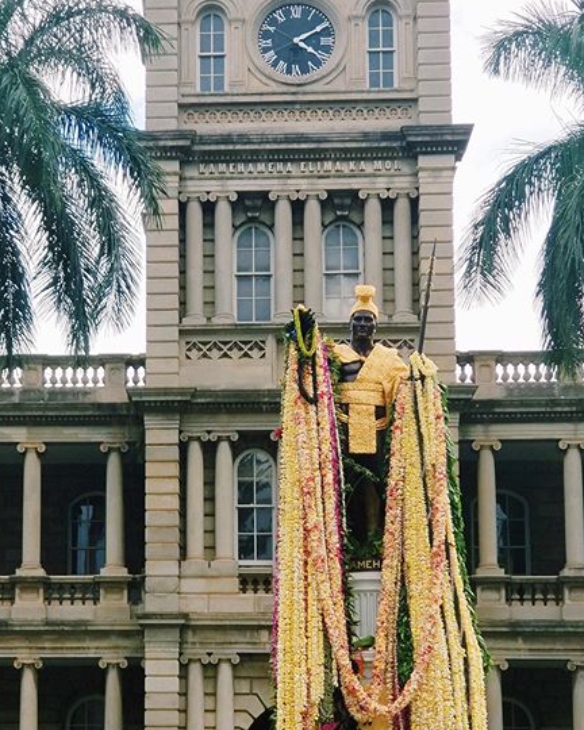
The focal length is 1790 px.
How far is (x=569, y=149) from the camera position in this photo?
2498 cm

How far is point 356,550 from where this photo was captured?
16248 millimetres

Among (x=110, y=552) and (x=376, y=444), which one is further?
(x=110, y=552)

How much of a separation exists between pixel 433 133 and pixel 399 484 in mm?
18429

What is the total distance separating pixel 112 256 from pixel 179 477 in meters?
9.03

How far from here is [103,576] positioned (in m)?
33.0

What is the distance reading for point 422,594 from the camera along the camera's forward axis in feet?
50.9

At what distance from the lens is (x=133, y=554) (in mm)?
35927

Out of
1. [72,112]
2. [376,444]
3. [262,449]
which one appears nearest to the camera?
[376,444]

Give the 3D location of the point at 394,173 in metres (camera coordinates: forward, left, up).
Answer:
(33.67, -1.91, 3.58)

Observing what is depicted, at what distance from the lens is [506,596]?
107 feet

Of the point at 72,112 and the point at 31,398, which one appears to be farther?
the point at 31,398

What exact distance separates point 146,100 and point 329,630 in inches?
796

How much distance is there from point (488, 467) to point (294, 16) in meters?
9.45

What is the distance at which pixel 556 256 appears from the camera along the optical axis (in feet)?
80.7

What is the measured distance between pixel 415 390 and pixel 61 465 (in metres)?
20.6

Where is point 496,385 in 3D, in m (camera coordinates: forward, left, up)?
(33.47, -3.83, -0.39)

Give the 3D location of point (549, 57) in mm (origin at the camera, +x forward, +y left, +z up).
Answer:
(24818, -3555, 4243)

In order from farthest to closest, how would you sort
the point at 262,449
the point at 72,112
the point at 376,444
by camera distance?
the point at 262,449, the point at 72,112, the point at 376,444

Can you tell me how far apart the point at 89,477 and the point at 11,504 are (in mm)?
1640

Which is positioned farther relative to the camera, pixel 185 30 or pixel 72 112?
pixel 185 30

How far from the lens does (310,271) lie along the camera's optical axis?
3332 centimetres

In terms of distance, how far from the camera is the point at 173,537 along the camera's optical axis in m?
32.1
